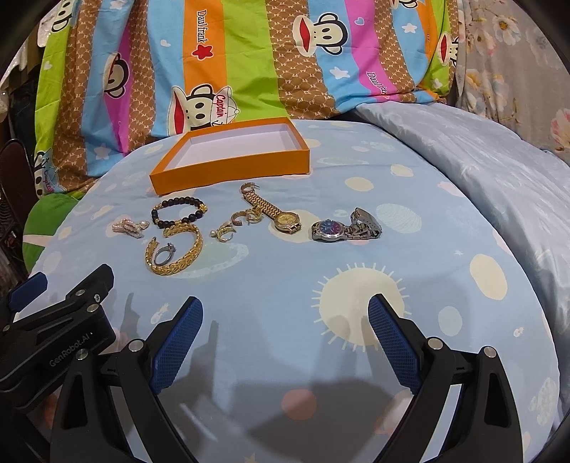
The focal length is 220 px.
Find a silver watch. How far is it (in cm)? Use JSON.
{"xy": [365, 227], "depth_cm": 17.6}
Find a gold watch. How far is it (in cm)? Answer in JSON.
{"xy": [288, 222], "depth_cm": 19.6}
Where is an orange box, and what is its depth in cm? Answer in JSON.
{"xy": [264, 147], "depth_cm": 34.7}
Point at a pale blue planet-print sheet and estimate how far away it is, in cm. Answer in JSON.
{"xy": [285, 373], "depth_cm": 11.0}
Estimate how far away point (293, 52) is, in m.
0.51
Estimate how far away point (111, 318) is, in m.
0.13
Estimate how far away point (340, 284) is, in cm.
15.2
